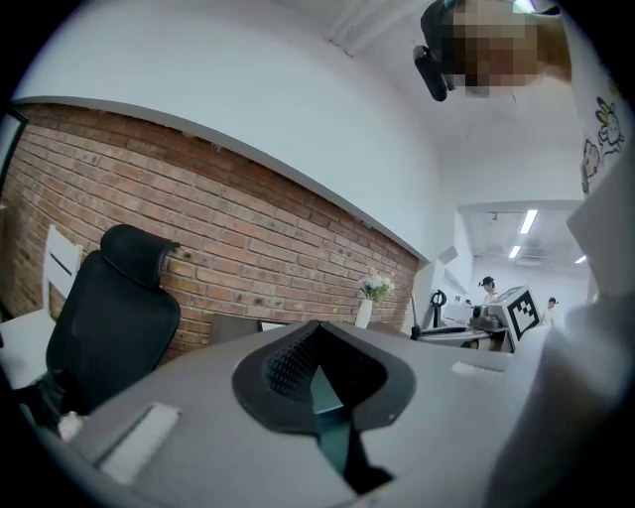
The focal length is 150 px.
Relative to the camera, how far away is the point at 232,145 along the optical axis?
0.452 metres

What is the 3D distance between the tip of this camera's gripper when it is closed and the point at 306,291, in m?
0.674

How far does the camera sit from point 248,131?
43.5 cm

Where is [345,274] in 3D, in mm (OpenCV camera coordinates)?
(160, 146, 898)

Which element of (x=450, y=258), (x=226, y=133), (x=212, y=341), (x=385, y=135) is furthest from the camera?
(x=450, y=258)

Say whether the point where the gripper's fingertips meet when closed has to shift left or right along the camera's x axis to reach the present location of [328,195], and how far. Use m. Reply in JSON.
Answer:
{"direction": "right", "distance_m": 0.037}

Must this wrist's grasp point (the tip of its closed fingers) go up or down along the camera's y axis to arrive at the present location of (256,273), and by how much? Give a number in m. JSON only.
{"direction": "down", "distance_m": 0.047}

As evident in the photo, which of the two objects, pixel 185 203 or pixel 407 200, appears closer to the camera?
pixel 185 203

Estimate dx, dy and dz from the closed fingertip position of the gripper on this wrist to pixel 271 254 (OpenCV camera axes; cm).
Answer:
(-22.5, -3.5, 54.6)

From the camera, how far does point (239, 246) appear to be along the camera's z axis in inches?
22.83

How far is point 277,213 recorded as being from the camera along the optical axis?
657 millimetres

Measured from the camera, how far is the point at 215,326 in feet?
1.463

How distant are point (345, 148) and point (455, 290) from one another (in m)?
3.105

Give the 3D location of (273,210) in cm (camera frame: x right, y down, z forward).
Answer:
(-20.8, -17.9, 64.6)

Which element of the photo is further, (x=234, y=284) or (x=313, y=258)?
(x=313, y=258)

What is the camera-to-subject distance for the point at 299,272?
28.87 inches

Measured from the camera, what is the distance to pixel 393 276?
119.7cm

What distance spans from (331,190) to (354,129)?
0.436 metres

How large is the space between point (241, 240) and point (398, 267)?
1223 millimetres

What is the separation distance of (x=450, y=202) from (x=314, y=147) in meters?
1.697

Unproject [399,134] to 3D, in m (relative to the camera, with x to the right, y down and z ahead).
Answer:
(0.639, -0.934, 0.938)

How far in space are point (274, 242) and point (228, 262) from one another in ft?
0.703

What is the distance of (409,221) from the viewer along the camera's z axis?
3.368ft

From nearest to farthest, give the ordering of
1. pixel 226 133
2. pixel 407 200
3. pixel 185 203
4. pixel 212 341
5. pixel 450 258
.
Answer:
pixel 212 341, pixel 226 133, pixel 185 203, pixel 407 200, pixel 450 258

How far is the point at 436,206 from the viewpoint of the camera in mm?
1347

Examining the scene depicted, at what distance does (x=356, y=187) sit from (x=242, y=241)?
60.3 centimetres
